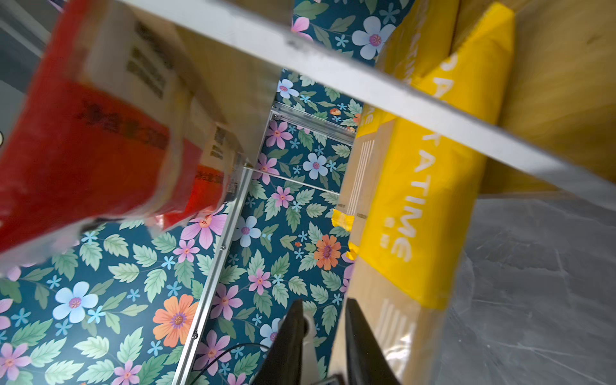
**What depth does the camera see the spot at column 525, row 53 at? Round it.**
approximately 5 in

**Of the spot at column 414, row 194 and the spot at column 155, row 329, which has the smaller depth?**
the spot at column 414, row 194

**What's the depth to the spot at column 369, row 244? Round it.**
approximately 7 in

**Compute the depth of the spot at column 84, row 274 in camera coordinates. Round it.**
approximately 22 in

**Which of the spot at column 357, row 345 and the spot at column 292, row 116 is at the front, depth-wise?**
the spot at column 357, row 345

